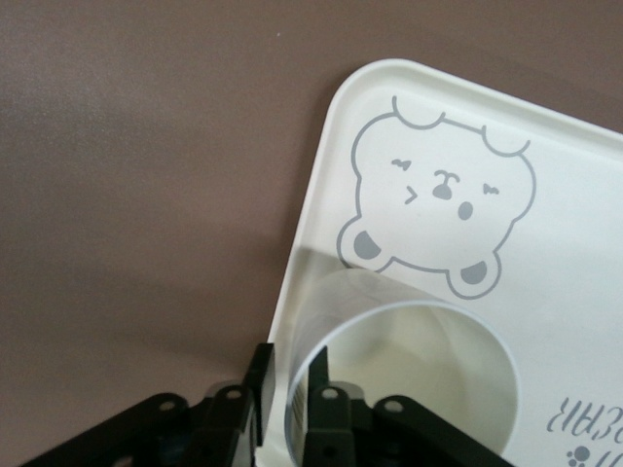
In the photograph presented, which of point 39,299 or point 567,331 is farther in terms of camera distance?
point 567,331

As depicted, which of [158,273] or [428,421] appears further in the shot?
[158,273]

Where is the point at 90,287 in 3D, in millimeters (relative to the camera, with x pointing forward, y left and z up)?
(182, 109, -24)

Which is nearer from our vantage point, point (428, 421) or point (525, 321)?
point (428, 421)

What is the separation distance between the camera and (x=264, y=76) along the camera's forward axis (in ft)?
0.583

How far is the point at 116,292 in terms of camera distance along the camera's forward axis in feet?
0.602

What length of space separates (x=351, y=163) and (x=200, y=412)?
0.125m

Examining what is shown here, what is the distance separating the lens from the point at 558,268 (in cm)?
21.1

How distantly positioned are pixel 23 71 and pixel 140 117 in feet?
0.167

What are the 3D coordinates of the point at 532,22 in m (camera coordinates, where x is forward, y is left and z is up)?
(0.191, -0.111, 0.110)

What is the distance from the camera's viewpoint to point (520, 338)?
214mm

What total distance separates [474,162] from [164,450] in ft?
0.598

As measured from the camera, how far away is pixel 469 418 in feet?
0.489

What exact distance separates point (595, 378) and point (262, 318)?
0.203 meters

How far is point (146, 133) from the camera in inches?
6.88

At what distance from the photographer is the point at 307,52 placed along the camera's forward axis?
17.9 centimetres

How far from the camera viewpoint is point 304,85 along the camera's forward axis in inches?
7.11
